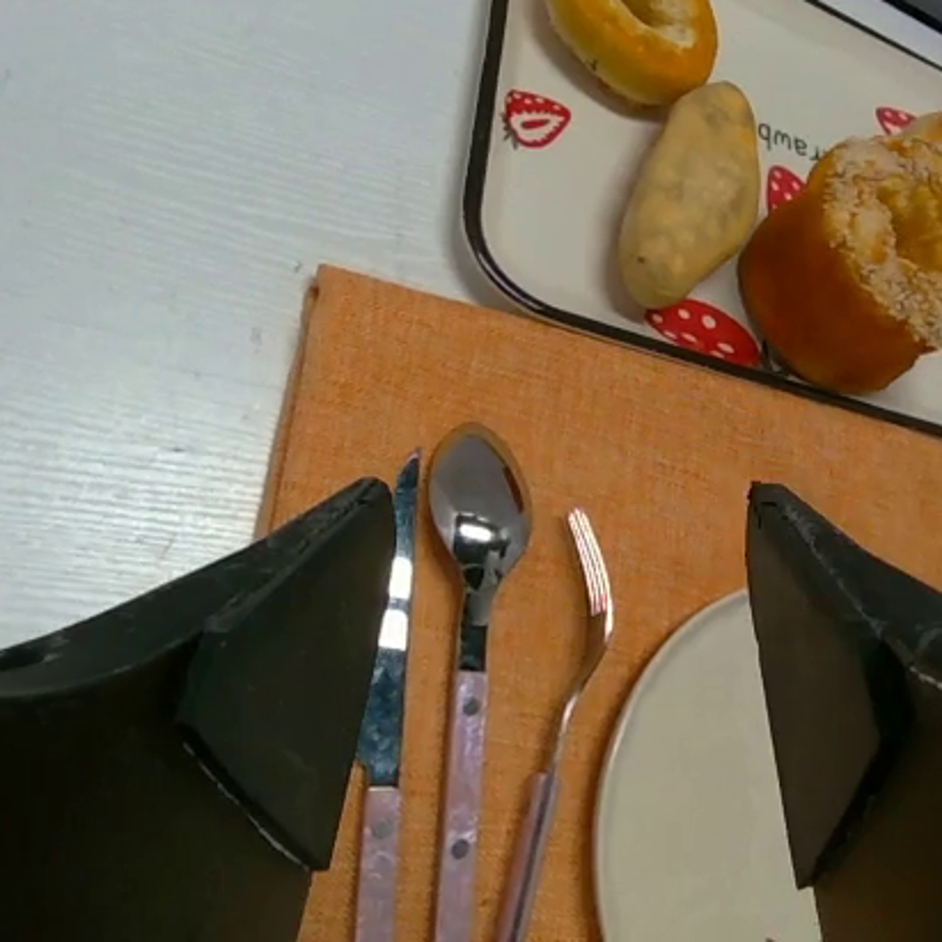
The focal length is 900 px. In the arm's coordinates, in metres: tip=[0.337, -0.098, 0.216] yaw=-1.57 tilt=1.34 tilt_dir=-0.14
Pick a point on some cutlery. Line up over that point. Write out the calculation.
Cutlery: at (528, 860)
Going straight down, the gripper lands at: (289, 648)
Error right in the picture ≈ 0.089 m
Error up in the picture ≈ -0.065 m
Picture right, in the arm's axes = (cos(yaw), sin(yaw)) = (cos(-1.57), sin(-1.57)) = (0.001, -1.000)
Picture up, in the arm's axes = (-sin(yaw), cos(yaw)) = (1.000, 0.001)
Move = error right · picture right + error up · picture up = 0.089 · (0.001, -1.000) + (-0.065) · (1.000, 0.001) = (-0.065, -0.089) m
Goal = tip + move = (0.337, -0.098) + (-0.065, -0.089) = (0.272, -0.187) m
Length of the move = √((-0.065)² + (-0.089)²) = 0.110 m
Lined up to begin with (within 0.02 m)? 0.110 ≥ 0.02, so no
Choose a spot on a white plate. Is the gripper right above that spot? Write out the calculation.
White plate: at (691, 817)
Going straight down, the gripper lands at: (289, 648)
Error right in the picture ≈ 0.159 m
Error up in the picture ≈ -0.052 m
Picture right, in the arm's axes = (cos(yaw), sin(yaw)) = (cos(-1.57), sin(-1.57)) = (0.001, -1.000)
Picture up, in the arm's axes = (-sin(yaw), cos(yaw)) = (1.000, 0.001)
Move = error right · picture right + error up · picture up = 0.159 · (0.001, -1.000) + (-0.052) · (1.000, 0.001) = (-0.052, -0.159) m
Goal = tip + move = (0.337, -0.098) + (-0.052, -0.159) = (0.285, -0.257) m
Length of the move = √((-0.052)² + (-0.159)²) = 0.167 m
Lined up (within 0.02 m)? 0.167 ≥ 0.02, so no
